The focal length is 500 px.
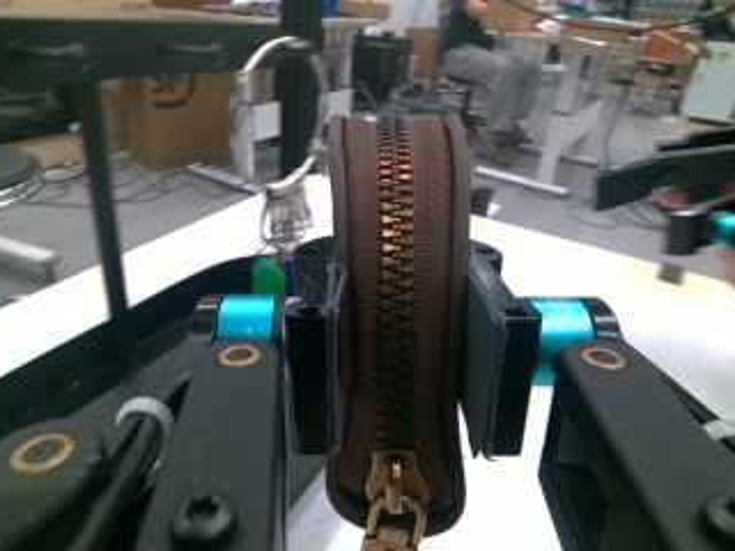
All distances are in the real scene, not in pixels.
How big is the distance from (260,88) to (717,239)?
2278mm

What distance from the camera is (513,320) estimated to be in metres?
0.077

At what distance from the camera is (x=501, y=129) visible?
3.099 meters

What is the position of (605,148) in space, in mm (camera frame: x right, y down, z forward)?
(1484, -798, 3163)

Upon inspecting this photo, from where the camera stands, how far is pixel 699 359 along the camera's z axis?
365 millimetres

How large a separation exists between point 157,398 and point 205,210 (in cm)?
211.8

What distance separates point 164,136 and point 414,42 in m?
2.219

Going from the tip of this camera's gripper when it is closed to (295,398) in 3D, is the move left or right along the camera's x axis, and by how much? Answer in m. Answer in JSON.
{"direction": "left", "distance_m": 0.018}

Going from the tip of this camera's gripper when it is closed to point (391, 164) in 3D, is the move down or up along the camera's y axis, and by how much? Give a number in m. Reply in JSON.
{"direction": "up", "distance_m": 0.028}

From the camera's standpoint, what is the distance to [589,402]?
6.3 centimetres

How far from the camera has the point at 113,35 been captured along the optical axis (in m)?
0.217

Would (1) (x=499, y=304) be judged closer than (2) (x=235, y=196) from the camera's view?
Yes

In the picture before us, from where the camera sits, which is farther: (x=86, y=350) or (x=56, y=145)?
(x=56, y=145)

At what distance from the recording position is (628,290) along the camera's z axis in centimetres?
44.7

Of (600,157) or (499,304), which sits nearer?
(499,304)

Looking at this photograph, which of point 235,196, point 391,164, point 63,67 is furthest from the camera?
point 235,196

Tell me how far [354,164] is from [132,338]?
0.830 feet

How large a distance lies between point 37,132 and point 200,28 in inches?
99.95

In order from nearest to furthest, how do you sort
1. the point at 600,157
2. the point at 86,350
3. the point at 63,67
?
1. the point at 63,67
2. the point at 86,350
3. the point at 600,157

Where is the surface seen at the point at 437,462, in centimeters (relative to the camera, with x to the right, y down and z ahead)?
(1.3, 3.6, 9.7)

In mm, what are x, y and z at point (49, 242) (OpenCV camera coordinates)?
(-1122, -117, 1707)

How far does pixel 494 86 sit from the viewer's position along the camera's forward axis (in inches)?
113.69

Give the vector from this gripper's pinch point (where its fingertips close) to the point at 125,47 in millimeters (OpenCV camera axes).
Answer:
(-116, -112, 108)

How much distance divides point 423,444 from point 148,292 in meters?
0.348

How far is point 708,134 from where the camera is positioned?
1.035 feet

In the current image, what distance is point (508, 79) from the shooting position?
2895mm

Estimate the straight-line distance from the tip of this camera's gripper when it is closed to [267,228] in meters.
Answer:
0.215
